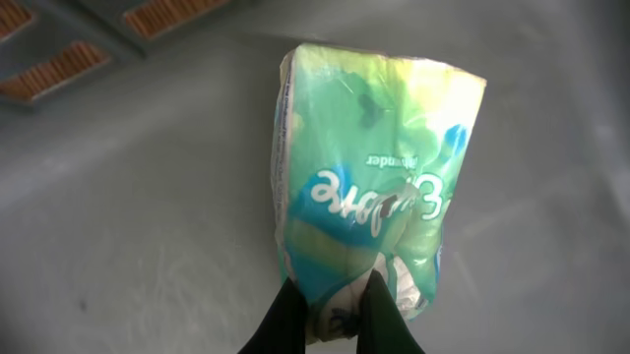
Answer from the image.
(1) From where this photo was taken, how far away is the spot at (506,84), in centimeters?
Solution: Looks like 11.3 centimetres.
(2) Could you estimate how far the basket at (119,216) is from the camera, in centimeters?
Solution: 11.0 centimetres.
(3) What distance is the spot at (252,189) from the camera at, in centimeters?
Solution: It's roughly 11.2 centimetres from the lens.
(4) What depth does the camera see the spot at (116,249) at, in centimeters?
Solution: The spot at (116,249) sits about 11.1 centimetres away.
